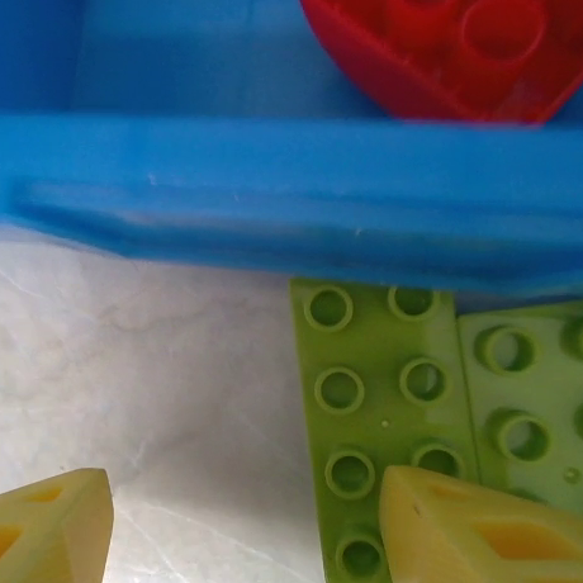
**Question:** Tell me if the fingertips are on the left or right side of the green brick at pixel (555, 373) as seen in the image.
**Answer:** left

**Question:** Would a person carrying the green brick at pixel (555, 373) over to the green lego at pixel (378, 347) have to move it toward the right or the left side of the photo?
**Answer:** left

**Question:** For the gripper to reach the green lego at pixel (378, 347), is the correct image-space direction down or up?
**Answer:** up

